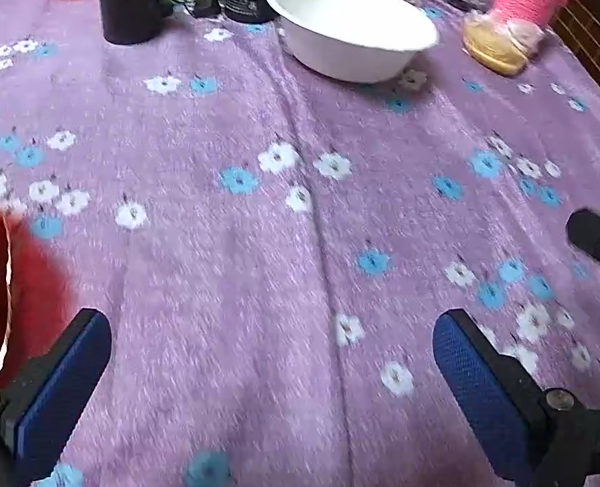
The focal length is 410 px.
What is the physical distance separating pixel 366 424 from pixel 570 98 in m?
0.43

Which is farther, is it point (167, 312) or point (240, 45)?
point (240, 45)

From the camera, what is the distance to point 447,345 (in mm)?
106

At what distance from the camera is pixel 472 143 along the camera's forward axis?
12.01 inches

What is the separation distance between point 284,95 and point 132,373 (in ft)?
0.73

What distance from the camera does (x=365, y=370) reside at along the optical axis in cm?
20.5

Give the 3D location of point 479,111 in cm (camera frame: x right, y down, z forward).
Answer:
(16.8, -11.8, 34.2)

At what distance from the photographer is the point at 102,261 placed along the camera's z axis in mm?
206

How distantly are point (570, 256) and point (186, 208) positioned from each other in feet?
0.93

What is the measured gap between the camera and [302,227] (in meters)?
0.24

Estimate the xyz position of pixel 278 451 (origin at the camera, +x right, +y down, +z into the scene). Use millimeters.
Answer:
(-8, 97, 174)

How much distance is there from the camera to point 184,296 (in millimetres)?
206

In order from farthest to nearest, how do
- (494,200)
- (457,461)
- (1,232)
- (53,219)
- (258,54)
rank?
(258,54) → (494,200) → (53,219) → (457,461) → (1,232)

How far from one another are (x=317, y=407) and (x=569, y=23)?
54.28 inches

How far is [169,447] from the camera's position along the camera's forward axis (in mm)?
165

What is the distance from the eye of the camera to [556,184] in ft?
1.03

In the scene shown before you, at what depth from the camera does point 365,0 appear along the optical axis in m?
0.35

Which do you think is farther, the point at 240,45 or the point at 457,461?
the point at 240,45

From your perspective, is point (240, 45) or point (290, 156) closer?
point (290, 156)

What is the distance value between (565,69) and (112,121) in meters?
0.53

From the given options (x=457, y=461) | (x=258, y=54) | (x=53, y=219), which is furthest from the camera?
(x=258, y=54)

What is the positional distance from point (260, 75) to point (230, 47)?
0.05m

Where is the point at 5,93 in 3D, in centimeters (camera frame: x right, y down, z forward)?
(-23.6, -11.4, 25.2)
